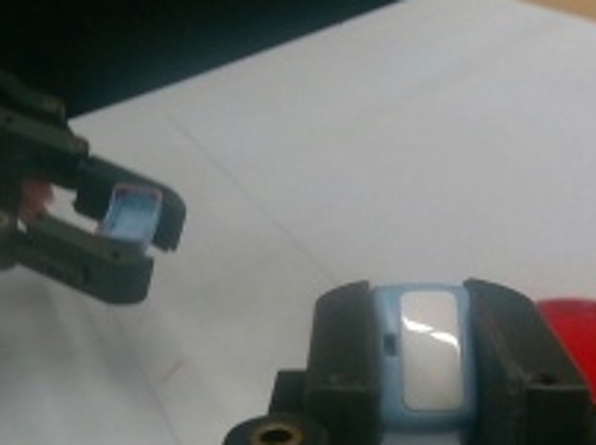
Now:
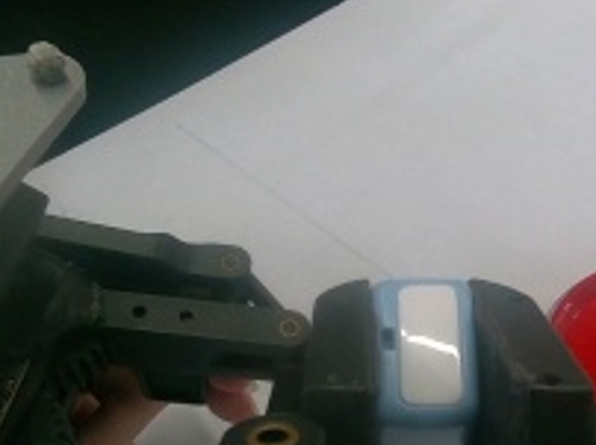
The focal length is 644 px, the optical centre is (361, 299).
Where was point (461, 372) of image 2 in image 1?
moved
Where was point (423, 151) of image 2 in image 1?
[391, 173]
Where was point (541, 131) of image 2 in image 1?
[502, 170]
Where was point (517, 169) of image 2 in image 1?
[474, 202]
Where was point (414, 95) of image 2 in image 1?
[393, 120]
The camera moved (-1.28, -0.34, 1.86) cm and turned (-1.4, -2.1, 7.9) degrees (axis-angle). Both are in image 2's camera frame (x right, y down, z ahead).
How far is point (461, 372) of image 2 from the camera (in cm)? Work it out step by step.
Same point in image 1: it moved, so can't triangulate
Estimated depth ≈ 9.0 cm
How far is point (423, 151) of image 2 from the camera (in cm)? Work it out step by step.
Same point in image 1: (391, 173)
Lens distortion: small
Corrected for the turn = (391, 173) rotated by (1.4, 2.1, -7.9) degrees = (396, 152)
Disparity in x = 396 - 423 = -27 px
Pixels from centre = 396 - 361 = 35 px
Depth = (focal length × move right - pixels from centre × move ahead) / disparity = (644 × (-1.28) - 35 × 1.86) / (-27) = (-824.32 - 65.1) / (-27) = -889.42 / (-27) = 32.9 cm
